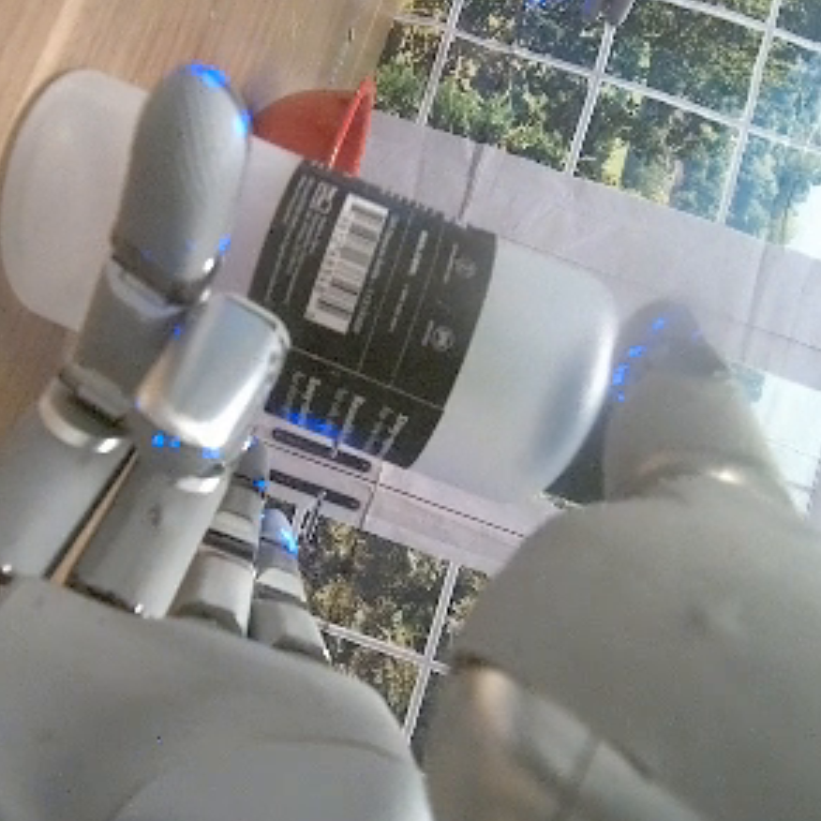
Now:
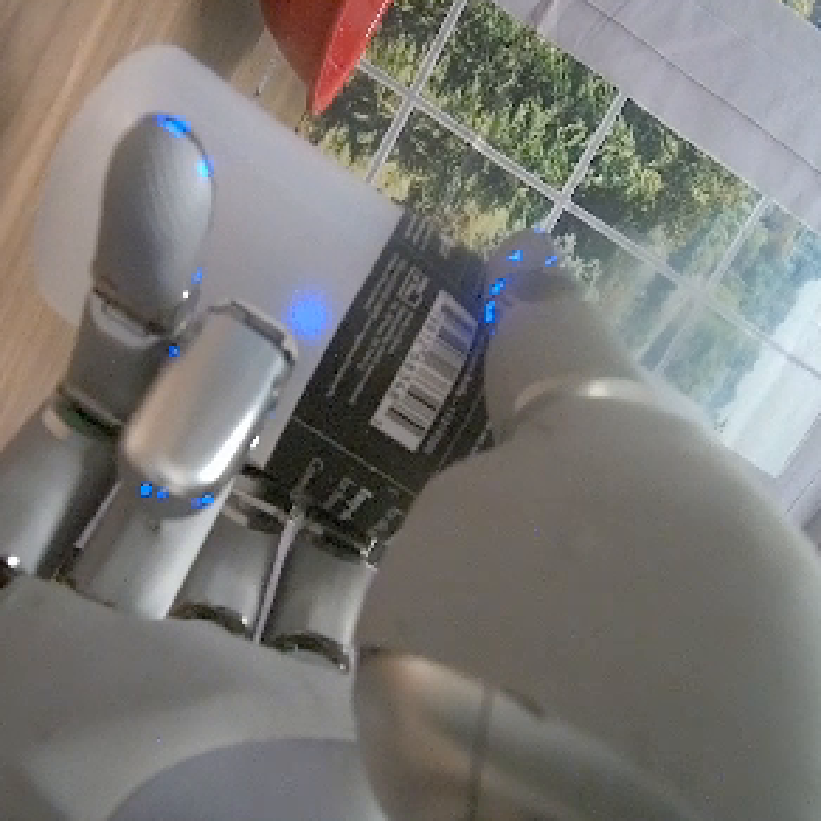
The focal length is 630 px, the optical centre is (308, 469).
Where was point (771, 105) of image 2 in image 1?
[663, 273]
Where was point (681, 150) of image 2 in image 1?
hidden
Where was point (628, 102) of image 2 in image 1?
hidden
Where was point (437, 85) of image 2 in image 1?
hidden
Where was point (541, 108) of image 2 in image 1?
hidden
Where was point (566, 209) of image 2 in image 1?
hidden
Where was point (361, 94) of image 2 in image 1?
hidden
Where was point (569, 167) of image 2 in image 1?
hidden
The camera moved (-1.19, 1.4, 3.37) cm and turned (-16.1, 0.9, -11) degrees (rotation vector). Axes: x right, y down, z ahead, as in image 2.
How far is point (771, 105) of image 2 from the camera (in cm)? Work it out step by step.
Match in image 1: (663, 273)
Lens distortion: small, but non-square pixels can throw off triangulation
Depth by eye ~ 68.4 cm
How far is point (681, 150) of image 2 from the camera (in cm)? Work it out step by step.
Match in image 1: hidden, so can't triangulate
Depth by eye ~ 69.2 cm
